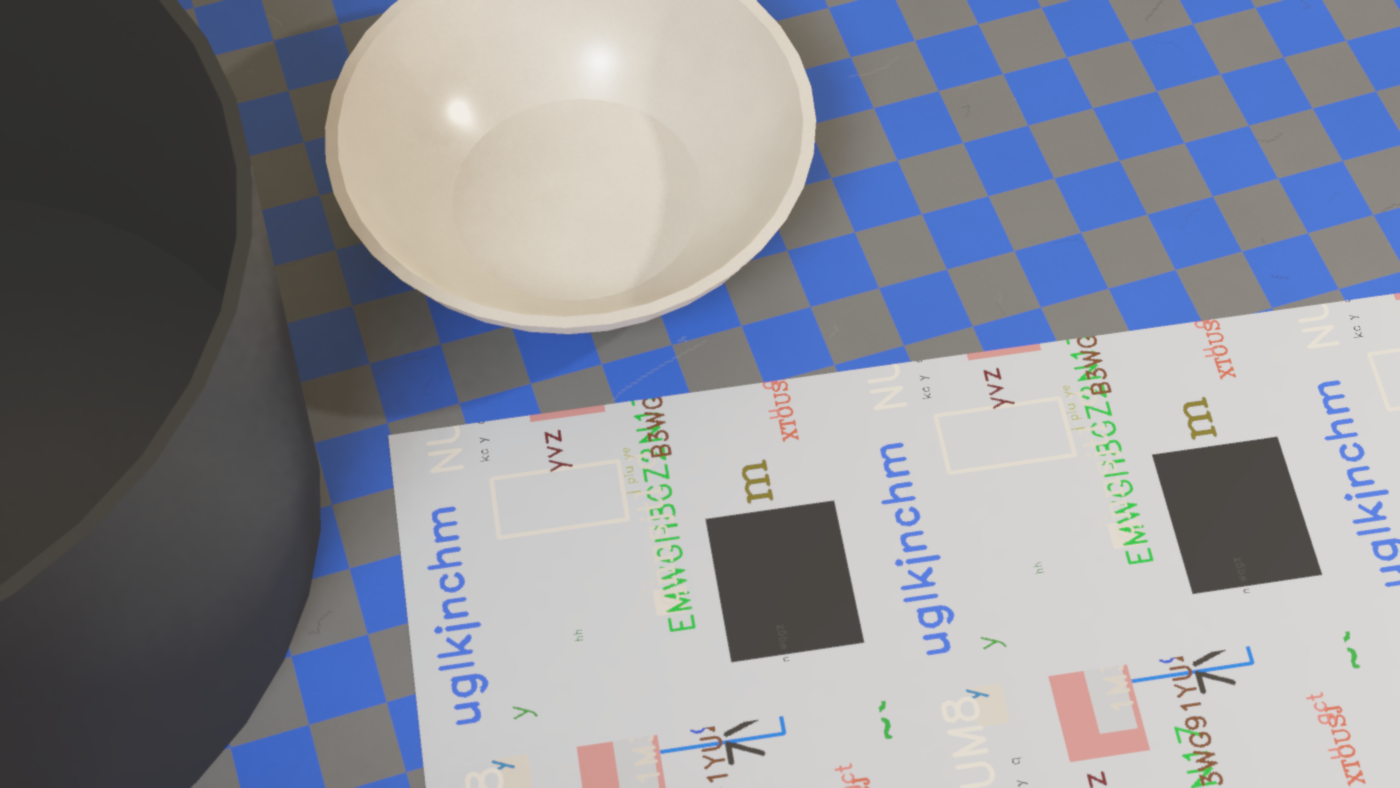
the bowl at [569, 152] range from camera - 64.1cm
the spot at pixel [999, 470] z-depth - 59.4cm
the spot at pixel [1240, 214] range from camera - 63.2cm
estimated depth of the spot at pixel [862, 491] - 59.2cm
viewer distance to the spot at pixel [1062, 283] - 62.2cm
